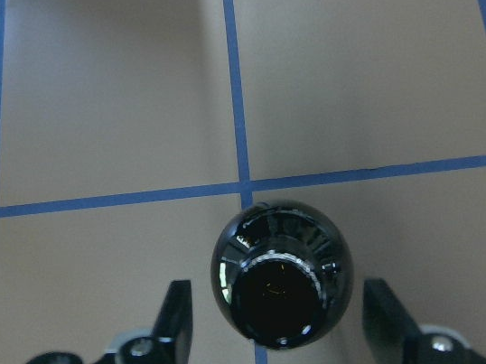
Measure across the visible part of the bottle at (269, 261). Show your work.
Actual size: about 6.9 cm
Edge pixels: (230, 222), (333, 325)
Size in the image = sqrt((333 - 230)^2 + (325 - 222)^2) = 146 px
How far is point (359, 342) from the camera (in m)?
0.337
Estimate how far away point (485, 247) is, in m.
0.344
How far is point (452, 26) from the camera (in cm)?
39.1
